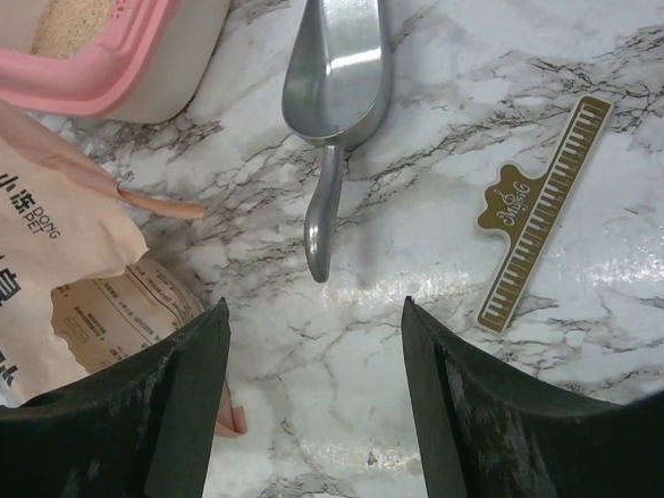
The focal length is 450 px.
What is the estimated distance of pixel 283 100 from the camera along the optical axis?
32.6 centimetres

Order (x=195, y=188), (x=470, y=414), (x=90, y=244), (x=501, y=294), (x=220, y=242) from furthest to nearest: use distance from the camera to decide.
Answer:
(x=195, y=188) > (x=220, y=242) > (x=90, y=244) > (x=501, y=294) > (x=470, y=414)

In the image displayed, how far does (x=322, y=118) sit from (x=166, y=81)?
146 mm

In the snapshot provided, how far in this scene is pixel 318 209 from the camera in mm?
289

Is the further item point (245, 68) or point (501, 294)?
point (245, 68)

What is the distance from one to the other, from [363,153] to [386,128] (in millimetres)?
24

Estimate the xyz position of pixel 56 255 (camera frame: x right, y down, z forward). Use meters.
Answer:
(-0.176, 0.004, 0.282)

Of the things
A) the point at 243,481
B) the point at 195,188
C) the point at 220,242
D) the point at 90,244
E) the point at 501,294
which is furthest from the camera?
the point at 195,188

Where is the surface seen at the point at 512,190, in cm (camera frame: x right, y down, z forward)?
(10.6, -3.5, 26.1)

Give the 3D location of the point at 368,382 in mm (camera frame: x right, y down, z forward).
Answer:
(25, 91, 303)

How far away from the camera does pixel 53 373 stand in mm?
250

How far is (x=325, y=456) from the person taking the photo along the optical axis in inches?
12.19

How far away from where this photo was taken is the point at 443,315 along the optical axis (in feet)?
0.94

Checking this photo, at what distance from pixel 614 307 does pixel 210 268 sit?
0.30 m

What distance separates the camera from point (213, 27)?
40.9 centimetres

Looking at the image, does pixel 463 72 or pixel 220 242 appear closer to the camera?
pixel 463 72

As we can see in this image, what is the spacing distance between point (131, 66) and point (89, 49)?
0.04m

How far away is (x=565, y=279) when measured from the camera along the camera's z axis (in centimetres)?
25.5

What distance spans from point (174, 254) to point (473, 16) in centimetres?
31.3

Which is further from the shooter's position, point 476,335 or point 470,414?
point 476,335

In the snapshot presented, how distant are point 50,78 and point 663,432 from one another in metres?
0.45

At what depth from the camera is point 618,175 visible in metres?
0.25

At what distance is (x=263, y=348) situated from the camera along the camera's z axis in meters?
0.35
